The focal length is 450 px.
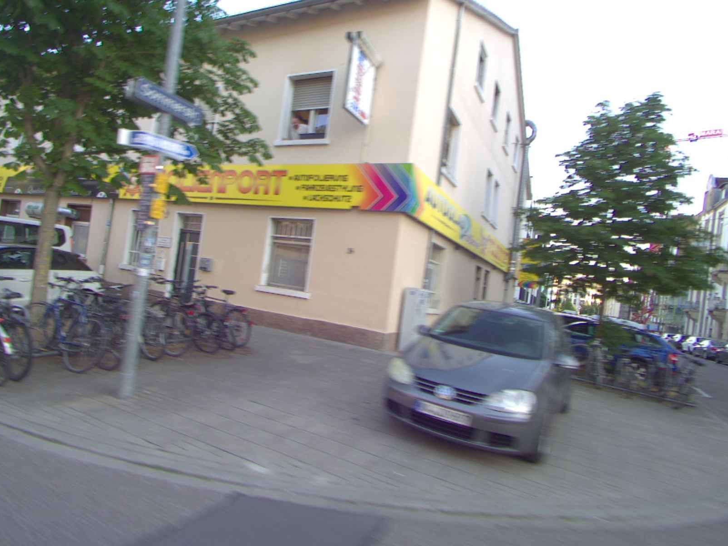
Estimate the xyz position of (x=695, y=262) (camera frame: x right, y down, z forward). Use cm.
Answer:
(839, -24, 1158)

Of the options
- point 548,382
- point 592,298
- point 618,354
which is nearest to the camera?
point 548,382

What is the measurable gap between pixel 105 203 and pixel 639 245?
51.6 feet

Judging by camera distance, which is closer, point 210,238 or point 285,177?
point 285,177

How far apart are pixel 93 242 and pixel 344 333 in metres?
9.67

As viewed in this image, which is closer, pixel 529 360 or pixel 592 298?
pixel 529 360

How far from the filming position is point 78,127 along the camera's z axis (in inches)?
276

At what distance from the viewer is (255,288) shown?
1140cm

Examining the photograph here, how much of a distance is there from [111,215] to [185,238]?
3178 millimetres

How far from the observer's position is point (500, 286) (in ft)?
70.1

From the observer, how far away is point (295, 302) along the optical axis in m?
10.8

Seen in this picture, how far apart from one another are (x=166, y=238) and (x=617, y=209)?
12.0 meters

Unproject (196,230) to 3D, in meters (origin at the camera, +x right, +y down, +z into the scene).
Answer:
(-4.80, -1.16, 12.78)

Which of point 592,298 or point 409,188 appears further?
point 592,298

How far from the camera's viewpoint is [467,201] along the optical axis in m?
14.6

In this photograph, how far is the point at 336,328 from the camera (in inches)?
400

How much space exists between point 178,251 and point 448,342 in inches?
395

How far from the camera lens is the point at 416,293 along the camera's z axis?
10.1 metres

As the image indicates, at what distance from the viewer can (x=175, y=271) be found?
42.7 feet

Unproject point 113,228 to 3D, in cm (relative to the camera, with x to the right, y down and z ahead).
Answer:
(-795, -134, 1411)

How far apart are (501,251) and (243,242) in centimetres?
1219

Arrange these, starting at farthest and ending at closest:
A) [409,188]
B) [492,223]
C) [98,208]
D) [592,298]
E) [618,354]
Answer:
[492,223], [98,208], [592,298], [618,354], [409,188]

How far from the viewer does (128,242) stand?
13846 millimetres
